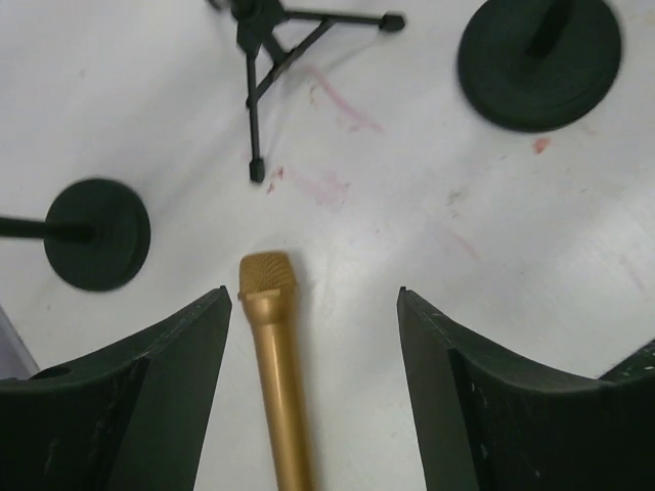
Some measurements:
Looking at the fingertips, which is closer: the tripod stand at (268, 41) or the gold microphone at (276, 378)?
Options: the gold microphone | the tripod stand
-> the gold microphone
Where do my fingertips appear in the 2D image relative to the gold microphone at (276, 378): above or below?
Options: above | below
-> above
